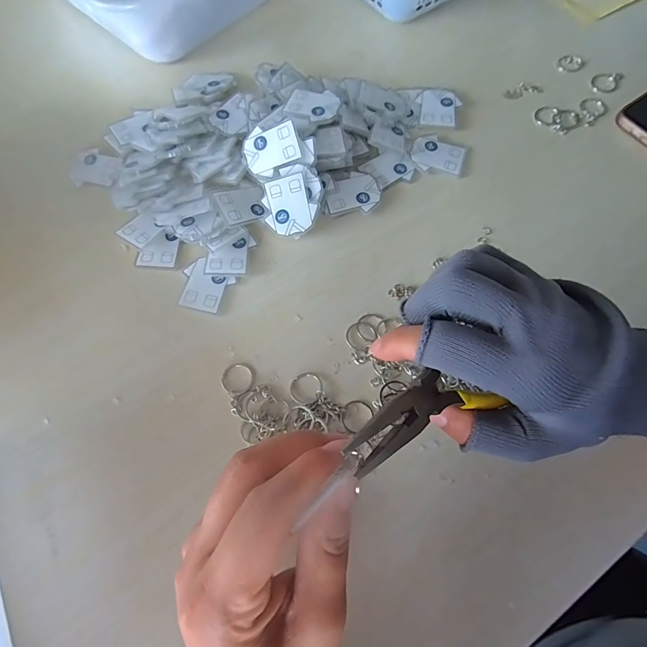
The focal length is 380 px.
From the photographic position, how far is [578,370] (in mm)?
155

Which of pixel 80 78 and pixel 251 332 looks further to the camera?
pixel 80 78

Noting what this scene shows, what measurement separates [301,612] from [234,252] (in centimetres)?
26.2

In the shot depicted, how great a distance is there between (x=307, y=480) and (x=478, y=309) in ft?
0.326

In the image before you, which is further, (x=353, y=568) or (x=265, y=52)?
(x=265, y=52)

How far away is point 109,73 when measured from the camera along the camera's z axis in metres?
0.564

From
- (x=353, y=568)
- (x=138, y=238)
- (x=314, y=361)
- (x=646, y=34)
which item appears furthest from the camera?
(x=646, y=34)

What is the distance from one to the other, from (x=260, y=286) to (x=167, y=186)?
131 millimetres

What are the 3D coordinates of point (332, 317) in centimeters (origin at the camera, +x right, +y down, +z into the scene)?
(0.7, -0.5, 30.7)

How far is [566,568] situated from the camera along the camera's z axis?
9.55 inches

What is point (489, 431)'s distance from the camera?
0.175m

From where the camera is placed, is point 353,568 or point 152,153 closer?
point 353,568

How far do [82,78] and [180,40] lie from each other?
266 millimetres

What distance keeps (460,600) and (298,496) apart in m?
0.190

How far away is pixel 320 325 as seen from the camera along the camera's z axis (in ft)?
1.004

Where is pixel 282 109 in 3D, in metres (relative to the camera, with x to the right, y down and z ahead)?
(-0.038, -0.201, 0.354)

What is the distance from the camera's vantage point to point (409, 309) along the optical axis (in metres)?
0.183

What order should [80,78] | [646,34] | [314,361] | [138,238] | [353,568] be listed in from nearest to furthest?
1. [353,568]
2. [314,361]
3. [138,238]
4. [646,34]
5. [80,78]

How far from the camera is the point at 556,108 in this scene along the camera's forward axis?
0.378 meters

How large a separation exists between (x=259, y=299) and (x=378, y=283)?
101 mm

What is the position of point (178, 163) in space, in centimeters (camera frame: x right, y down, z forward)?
(-13.5, -14.9, 35.1)

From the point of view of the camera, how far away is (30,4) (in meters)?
0.512

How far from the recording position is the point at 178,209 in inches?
12.85
